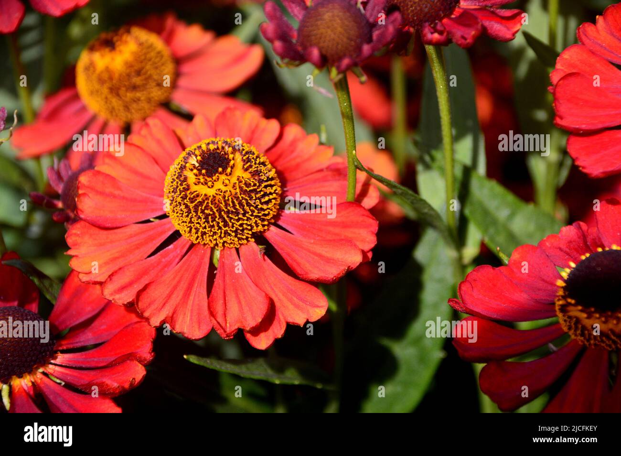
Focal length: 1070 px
The serrated green leaf at (413,339) is it farther from camera than the surface at (504,274)?
(a) No
(b) Yes
(b)
Along the viewing direction, how far away is the drooping petal at (500,340)?
(a) 0.102 m
(b) 0.176 m
(c) 0.059 m
(d) 0.034 m
(b)
For this image, determine the depth of the yellow fringed disc florets at (222,192).
(a) 0.114 m
(b) 0.187 m
(c) 0.069 m
(b)
How far from the camera would you say the surface at (178,367) is?
(a) 0.193 m
(b) 0.272 m
(c) 0.384 m
(d) 0.543 m
(a)
Looking at this photo, what's the depth of the green stem at (447,130)?
(a) 0.678 m
(b) 0.098 m
(c) 0.186 m
(d) 0.356 m
(c)
